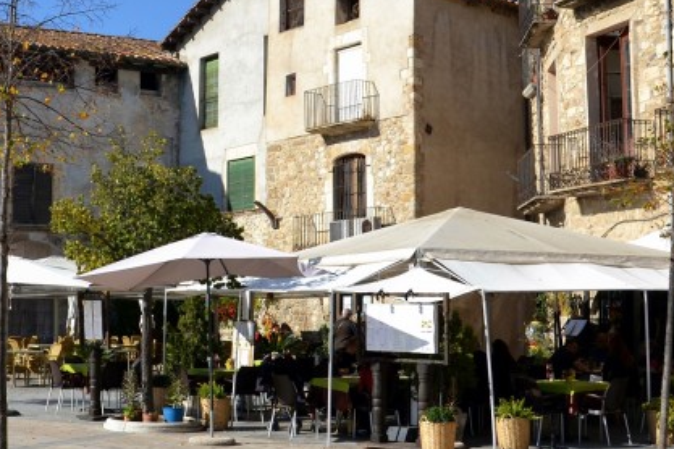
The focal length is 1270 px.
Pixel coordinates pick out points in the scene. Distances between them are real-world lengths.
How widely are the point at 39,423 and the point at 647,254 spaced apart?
24.8 feet

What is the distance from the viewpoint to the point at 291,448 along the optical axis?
45.6 ft

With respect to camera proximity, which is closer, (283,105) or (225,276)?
(225,276)

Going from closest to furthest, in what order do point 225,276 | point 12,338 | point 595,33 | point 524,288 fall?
point 524,288
point 225,276
point 595,33
point 12,338

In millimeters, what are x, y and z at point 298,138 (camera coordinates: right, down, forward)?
(-953, -2099, 31065)

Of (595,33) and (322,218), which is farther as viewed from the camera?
(322,218)

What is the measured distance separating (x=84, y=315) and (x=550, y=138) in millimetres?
9543

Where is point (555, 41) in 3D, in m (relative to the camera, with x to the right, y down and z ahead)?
(3.80, -3.25, 23.28)

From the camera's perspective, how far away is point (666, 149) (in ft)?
42.9

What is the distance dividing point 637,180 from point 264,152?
14.3 m

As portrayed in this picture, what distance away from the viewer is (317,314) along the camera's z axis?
98.0ft

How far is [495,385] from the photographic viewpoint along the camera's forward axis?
49.9 ft

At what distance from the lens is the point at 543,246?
14.2m

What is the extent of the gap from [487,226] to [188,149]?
22454 millimetres

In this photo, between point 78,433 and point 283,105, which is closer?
point 78,433

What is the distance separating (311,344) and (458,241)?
644 cm

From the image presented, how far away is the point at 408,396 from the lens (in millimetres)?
15558

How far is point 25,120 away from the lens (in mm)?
9391

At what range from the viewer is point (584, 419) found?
52.9 ft

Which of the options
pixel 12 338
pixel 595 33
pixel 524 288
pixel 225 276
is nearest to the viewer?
pixel 524 288

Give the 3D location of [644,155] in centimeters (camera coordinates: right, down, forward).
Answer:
(457, -105, 2012)

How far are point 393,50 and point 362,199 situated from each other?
3382 millimetres

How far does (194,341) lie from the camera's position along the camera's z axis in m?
17.0
